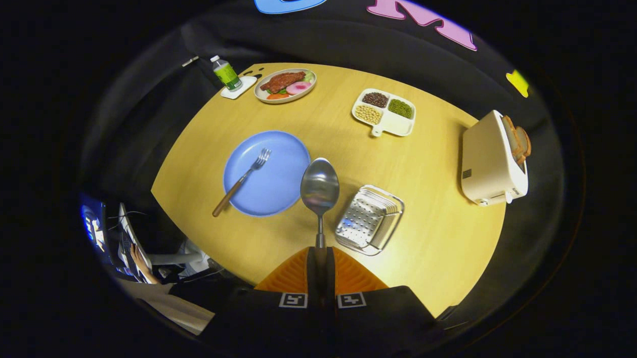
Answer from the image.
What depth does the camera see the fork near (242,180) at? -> 0.332 m
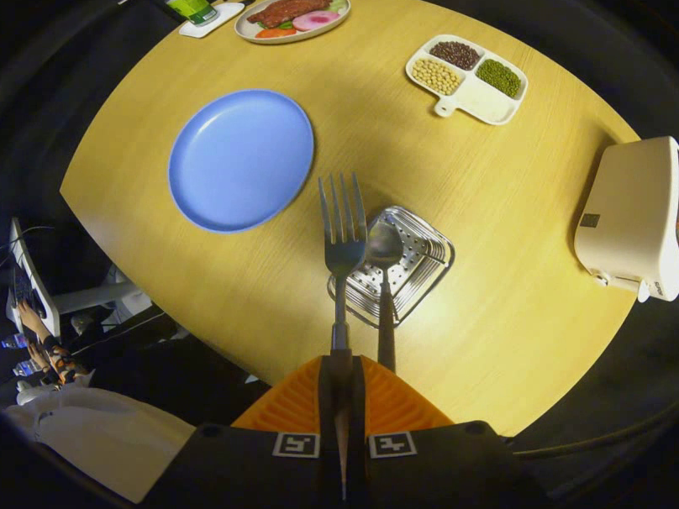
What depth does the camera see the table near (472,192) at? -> 0.288 m
